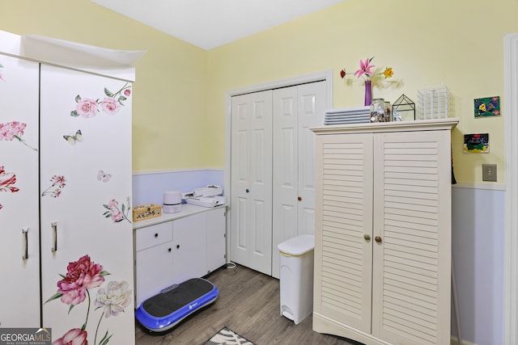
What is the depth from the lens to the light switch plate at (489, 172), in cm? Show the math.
Edge pixels: (489, 163), (489, 181)
Real span parallel to the image plane ≈ 12.1 cm
Span in the image = 181 - 163 = 18 px
Focal length ≈ 250 px
Depth = focal length * real span / span in the image = 250 * 12.1 / 18 = 168.1 cm
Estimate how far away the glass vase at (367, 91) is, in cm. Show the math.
Edge pixels: (368, 80), (368, 106)
Real span parallel to the image plane ≈ 21.4 cm
Span in the image = 106 - 80 = 26 px
Depth = focal length * real span / span in the image = 250 * 21.4 / 26 = 205.8 cm
